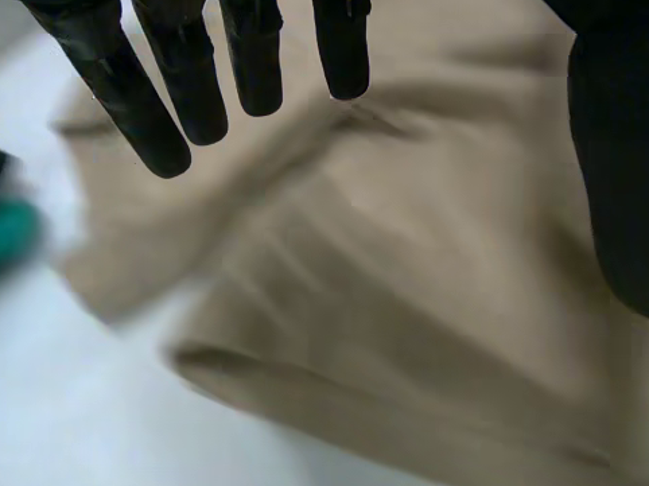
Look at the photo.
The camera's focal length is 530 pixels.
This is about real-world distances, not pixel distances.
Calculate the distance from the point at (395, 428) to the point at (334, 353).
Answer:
0.049 m
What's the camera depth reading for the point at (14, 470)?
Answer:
0.278 m
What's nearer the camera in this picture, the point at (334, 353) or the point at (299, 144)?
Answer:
The point at (334, 353)
